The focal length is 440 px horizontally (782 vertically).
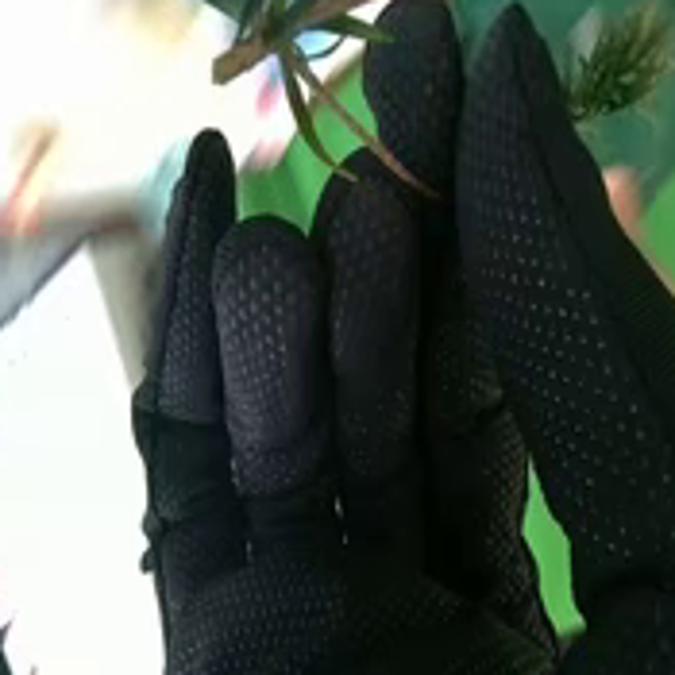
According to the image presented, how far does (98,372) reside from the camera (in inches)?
108.68

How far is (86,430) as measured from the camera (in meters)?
2.81

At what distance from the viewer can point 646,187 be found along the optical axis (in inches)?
30.54

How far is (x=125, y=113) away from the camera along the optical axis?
10.16 inches

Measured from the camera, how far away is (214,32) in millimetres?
254
